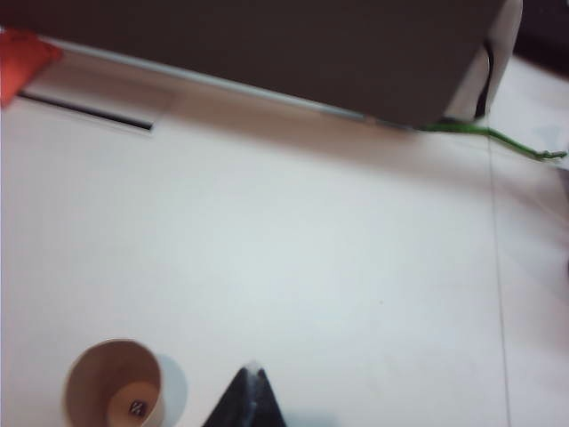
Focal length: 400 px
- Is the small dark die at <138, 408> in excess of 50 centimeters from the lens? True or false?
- False
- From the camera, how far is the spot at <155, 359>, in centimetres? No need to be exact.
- 33 centimeters
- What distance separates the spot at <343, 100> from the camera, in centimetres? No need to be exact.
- 63 centimeters
